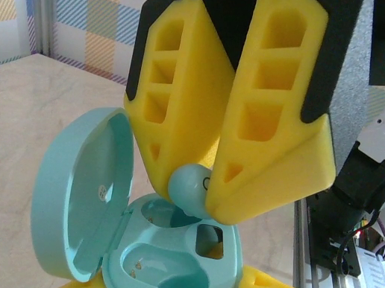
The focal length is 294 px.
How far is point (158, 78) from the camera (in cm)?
9.8
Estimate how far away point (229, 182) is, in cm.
7.7
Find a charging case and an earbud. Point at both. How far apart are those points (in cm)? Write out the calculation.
Charging case: at (160, 269), depth ≈ 8.3 cm
Earbud: at (189, 188), depth ≈ 8.4 cm
Gap in the image plane ≈ 2.5 cm
Depth gap = 8.4 - 8.3 = 0.1 cm
Distance = √(gap in the image plane² + depth gap²) = √(2.5² + 0.1²) = 2.5 cm
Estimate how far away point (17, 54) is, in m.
0.76
